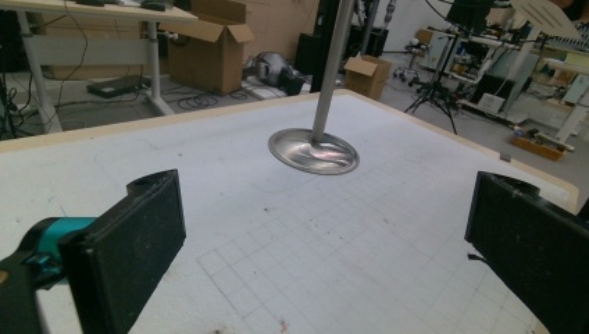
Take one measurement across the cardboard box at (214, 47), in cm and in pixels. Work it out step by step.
Physical span ≈ 57.3 cm
Opposite edges: (168, 47), (242, 47)
Span in pixels = 242 - 168 = 74 px
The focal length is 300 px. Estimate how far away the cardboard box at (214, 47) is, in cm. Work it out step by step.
Distance = focal length × physical span / span in pixels = 300 × 57.3 / 74 = 232.3 cm
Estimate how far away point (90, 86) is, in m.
2.006
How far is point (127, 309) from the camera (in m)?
0.061
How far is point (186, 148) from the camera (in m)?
0.431
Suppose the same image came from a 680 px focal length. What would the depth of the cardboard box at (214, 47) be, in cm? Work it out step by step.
Distance = focal length × physical span / span in pixels = 680 × 57.3 / 74 = 526.5 cm
